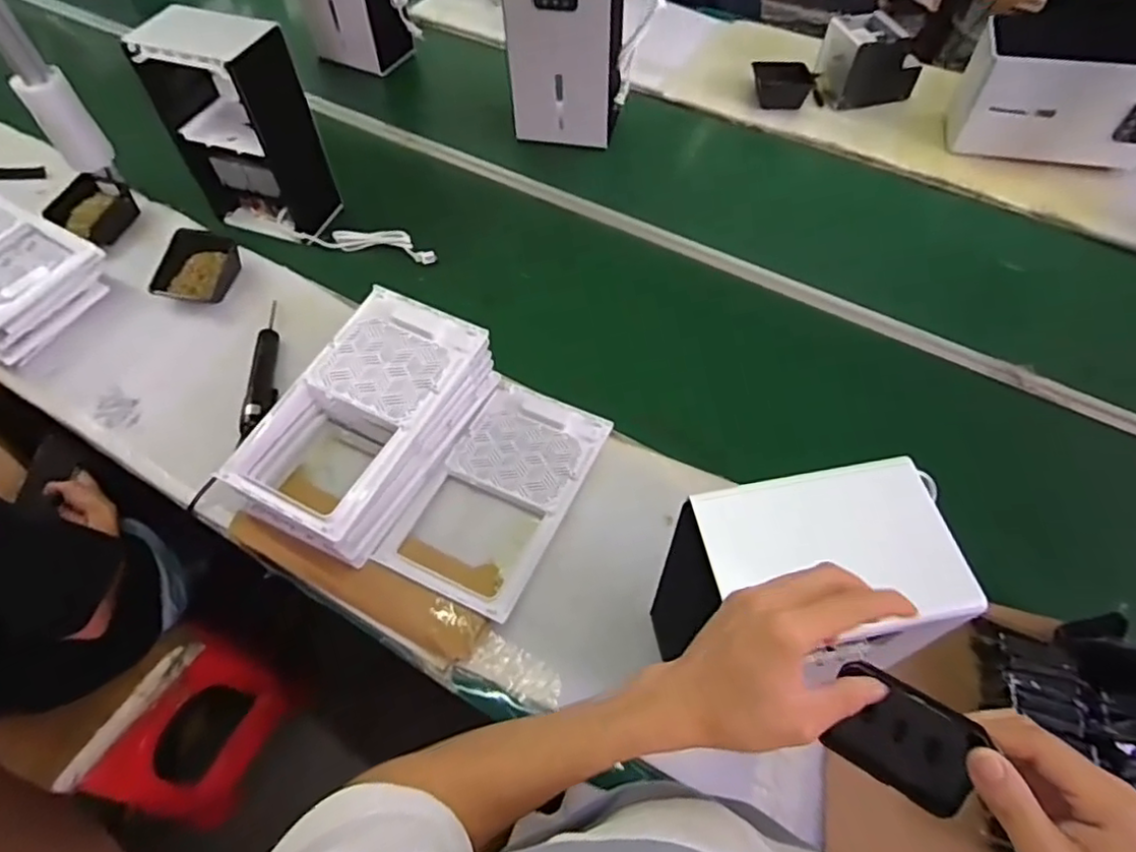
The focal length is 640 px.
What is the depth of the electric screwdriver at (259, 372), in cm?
106.3
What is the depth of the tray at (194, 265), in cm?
117.3
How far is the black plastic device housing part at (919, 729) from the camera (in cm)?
38.6
